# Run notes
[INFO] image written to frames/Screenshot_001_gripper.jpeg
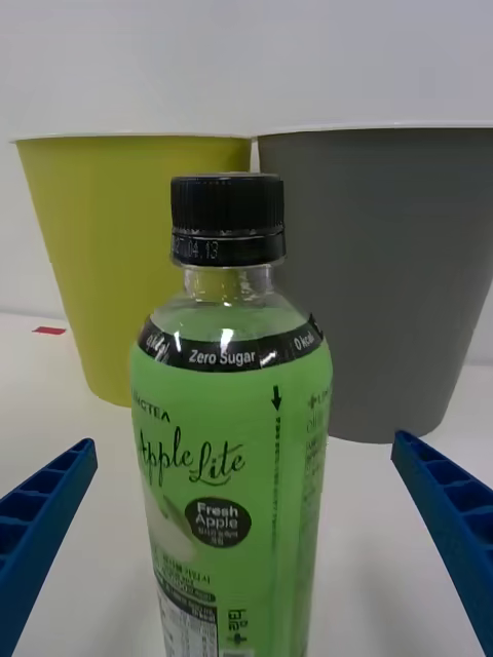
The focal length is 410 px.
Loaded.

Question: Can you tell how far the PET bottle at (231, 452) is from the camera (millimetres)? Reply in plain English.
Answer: That's 103 millimetres.

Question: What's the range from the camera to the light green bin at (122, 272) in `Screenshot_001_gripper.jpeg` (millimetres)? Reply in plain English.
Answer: Looks like 310 millimetres.

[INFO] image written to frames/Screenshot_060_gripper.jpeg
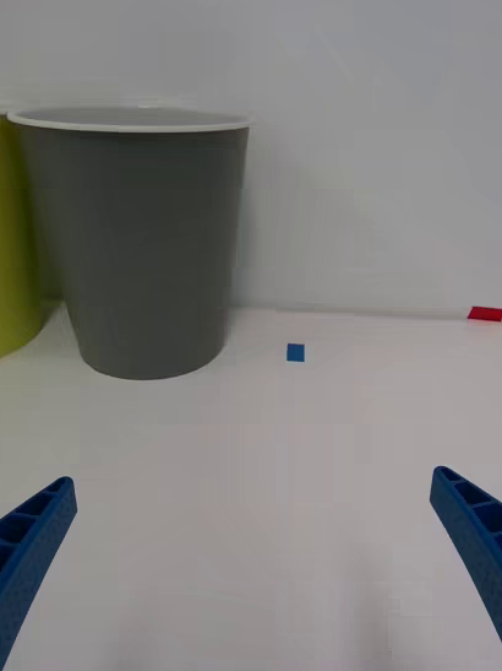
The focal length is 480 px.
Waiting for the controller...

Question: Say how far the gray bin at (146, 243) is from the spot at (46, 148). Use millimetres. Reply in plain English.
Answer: The distance is about 98 millimetres.

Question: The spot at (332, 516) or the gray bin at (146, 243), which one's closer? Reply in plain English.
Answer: I'd say the spot at (332, 516).

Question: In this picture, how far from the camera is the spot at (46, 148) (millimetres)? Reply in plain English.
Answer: About 355 millimetres.

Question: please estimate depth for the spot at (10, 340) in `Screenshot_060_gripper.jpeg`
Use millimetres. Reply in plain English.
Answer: Roughly 500 millimetres.

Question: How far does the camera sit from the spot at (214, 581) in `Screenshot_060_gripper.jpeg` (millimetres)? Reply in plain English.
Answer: Somewhere near 285 millimetres.

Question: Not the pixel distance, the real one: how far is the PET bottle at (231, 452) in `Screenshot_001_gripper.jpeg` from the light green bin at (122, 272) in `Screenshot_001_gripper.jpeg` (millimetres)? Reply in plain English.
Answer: I get 238 millimetres.

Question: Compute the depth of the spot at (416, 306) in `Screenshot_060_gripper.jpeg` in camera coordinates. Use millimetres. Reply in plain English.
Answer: It's 617 millimetres away.

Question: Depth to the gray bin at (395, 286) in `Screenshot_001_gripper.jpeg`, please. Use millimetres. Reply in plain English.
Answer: Approximately 261 millimetres.

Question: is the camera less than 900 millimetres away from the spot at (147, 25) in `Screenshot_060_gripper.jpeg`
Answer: Yes

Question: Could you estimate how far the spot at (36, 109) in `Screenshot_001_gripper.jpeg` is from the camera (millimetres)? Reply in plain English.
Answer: The spot at (36, 109) in `Screenshot_001_gripper.jpeg` sits about 464 millimetres away.

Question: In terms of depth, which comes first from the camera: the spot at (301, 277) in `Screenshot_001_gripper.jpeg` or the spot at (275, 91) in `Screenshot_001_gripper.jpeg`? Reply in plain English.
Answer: The spot at (301, 277) in `Screenshot_001_gripper.jpeg` is closer.

